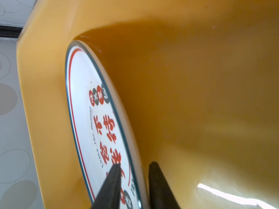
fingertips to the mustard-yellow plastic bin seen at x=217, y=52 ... Right 47 mm, up 69 mm, forward 17 mm
